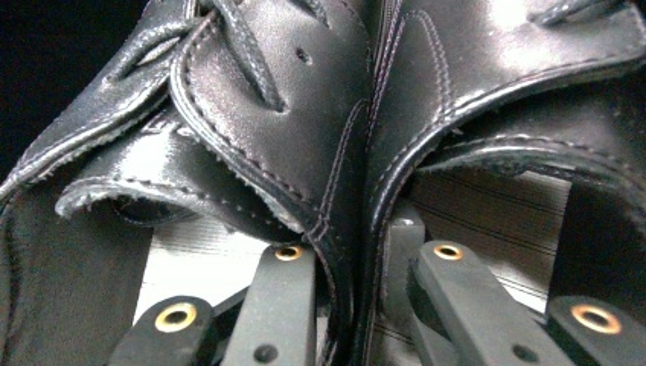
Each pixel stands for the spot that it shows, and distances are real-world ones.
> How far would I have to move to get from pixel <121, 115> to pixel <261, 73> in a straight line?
Approx. 33 millimetres.
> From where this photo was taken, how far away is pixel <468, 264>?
Approx. 69 millimetres.
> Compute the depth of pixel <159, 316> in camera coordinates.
Approx. 60 millimetres.
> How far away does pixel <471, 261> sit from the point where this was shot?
Approx. 70 millimetres.
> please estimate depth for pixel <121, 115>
Approx. 73 millimetres.
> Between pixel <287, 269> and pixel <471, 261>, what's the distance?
Approx. 39 millimetres.
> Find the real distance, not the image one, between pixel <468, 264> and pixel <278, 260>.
Approx. 41 millimetres.
